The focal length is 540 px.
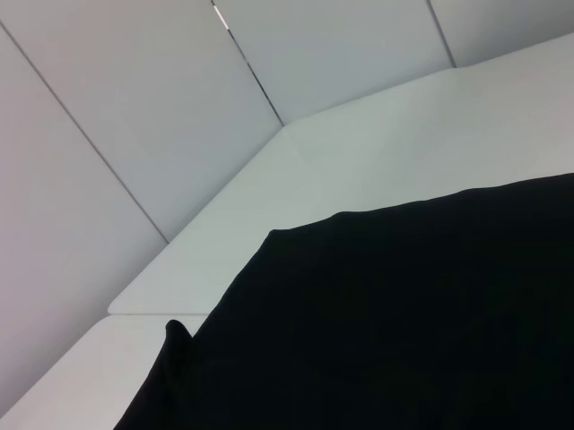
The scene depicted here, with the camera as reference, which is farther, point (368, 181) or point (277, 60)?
point (277, 60)

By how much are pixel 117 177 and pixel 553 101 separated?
0.667 meters

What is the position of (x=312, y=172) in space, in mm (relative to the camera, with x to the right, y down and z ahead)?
(32, -70, 865)

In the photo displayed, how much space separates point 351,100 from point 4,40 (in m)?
0.597

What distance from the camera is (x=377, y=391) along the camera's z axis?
411mm

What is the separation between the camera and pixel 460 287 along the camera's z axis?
18.02 inches

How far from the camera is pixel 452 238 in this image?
520 millimetres

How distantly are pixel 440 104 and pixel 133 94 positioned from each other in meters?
0.514

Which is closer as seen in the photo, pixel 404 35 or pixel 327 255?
pixel 327 255

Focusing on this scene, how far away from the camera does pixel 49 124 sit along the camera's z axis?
0.848m

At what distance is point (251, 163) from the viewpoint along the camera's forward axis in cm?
108.6

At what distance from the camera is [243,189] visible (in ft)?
3.213

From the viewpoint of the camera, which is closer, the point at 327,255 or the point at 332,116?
the point at 327,255

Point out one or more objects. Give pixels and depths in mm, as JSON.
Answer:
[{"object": "desk before pale wall panels", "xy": [134, 134], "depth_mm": 944}, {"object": "shirt", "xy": [404, 332], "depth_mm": 447}]

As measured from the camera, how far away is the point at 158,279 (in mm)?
837

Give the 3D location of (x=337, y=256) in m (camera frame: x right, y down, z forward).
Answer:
(0.050, 0.045, 0.602)

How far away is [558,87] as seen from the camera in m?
0.670

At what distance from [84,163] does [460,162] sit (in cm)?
58.6
